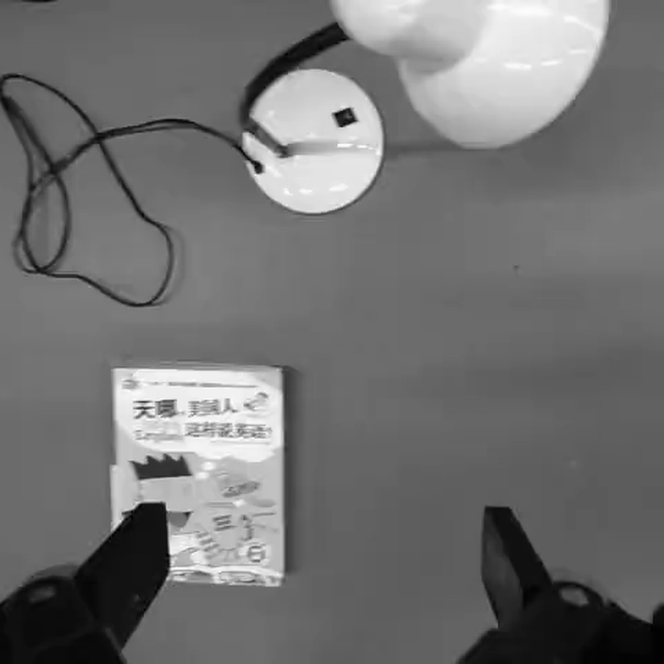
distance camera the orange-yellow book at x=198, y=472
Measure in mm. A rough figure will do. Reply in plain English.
Roughly 571 millimetres from the viewpoint.

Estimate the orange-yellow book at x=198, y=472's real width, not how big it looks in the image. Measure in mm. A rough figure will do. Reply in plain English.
The orange-yellow book at x=198, y=472: about 185 millimetres.

